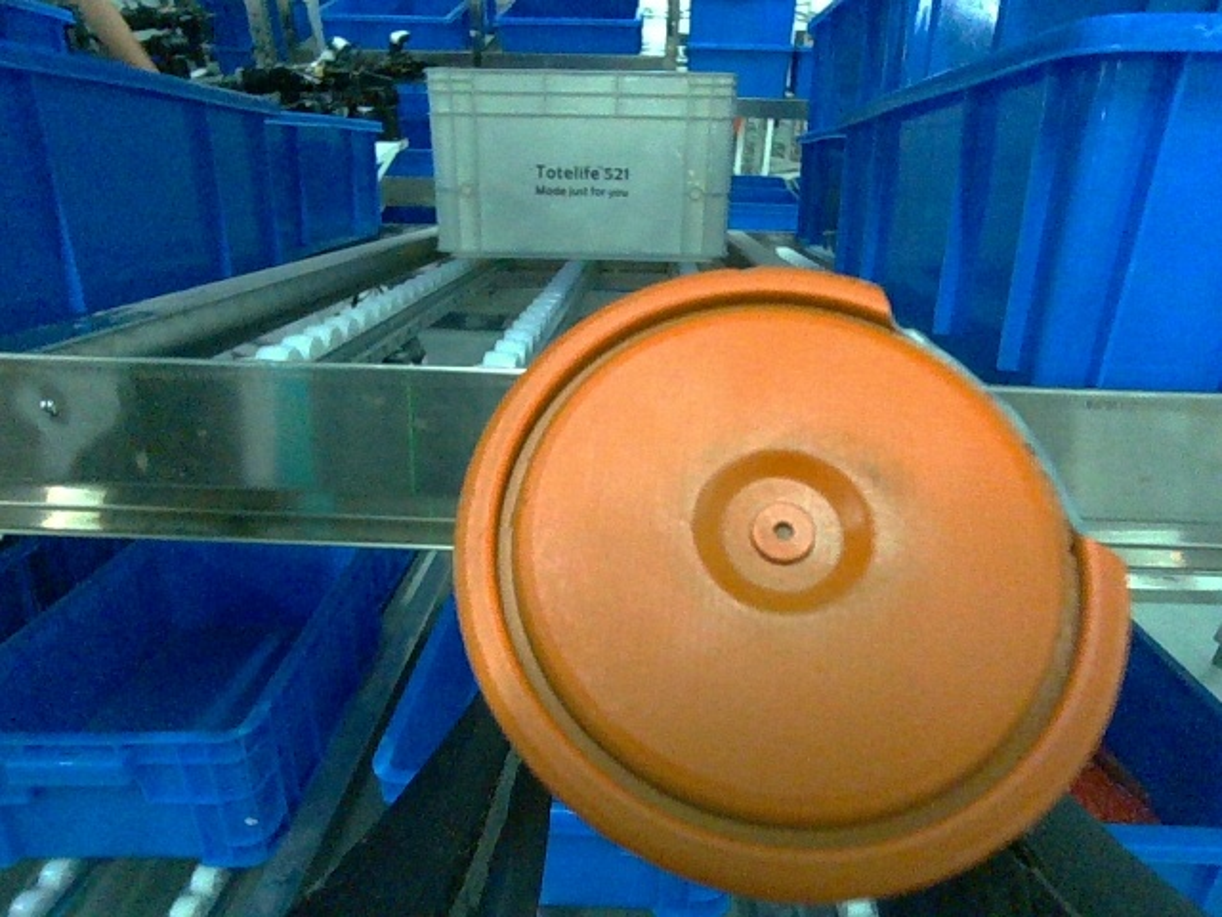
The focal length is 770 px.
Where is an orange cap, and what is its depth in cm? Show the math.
Pixel: (795, 629)
Endpoints: (569, 335), (976, 858)
Size in pixels = √((976 - 569)² + (858 - 335)²) = 663 px
Actual size ≈ 5.4 cm
Distance = focal length × actual size / size in pixels = 770 × 5.4 / 663 = 6.3 cm
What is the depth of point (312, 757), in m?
0.82
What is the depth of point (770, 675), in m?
0.07
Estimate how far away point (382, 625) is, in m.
1.11
